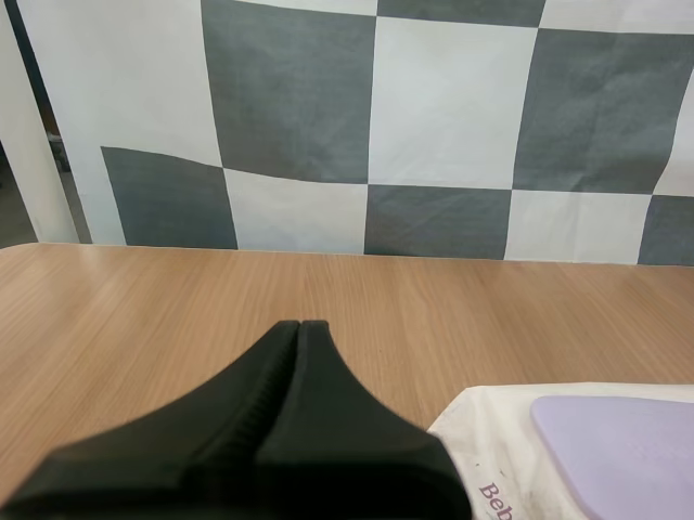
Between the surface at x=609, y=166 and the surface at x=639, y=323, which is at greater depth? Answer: the surface at x=609, y=166
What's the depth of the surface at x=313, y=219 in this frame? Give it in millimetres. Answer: 450 millimetres
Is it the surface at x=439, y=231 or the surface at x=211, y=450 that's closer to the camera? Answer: the surface at x=211, y=450
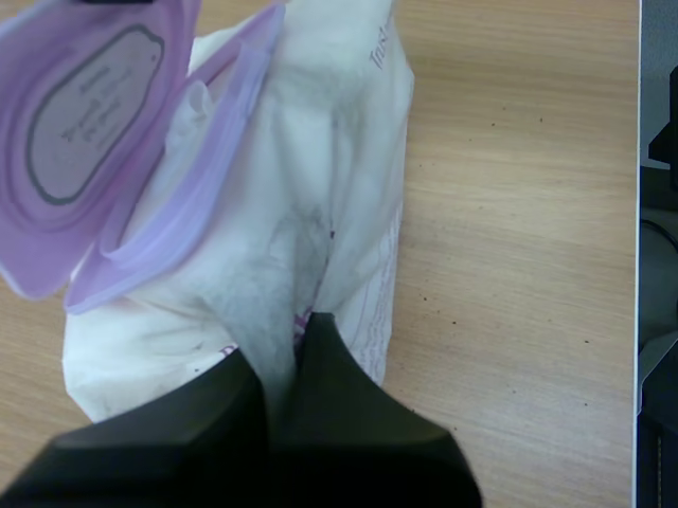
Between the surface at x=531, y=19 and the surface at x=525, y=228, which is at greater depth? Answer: the surface at x=531, y=19
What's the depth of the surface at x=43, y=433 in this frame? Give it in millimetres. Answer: 171 millimetres
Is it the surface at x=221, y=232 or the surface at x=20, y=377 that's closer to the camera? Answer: the surface at x=221, y=232
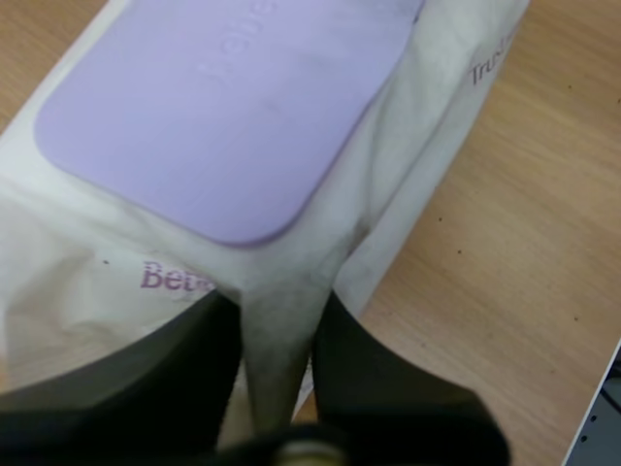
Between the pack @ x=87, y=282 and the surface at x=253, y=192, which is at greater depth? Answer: the pack @ x=87, y=282
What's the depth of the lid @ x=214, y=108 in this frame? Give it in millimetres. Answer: 82 millimetres
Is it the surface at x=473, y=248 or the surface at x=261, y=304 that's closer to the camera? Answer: the surface at x=261, y=304
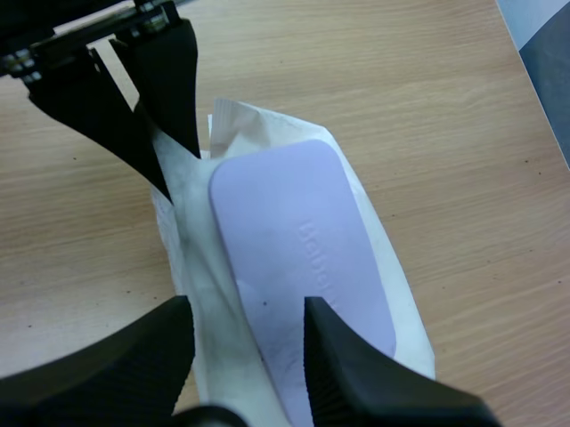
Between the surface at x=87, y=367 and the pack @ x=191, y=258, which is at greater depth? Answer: the pack @ x=191, y=258
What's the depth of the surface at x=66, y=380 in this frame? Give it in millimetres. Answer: 61 millimetres
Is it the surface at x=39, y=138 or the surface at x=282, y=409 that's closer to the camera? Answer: the surface at x=282, y=409
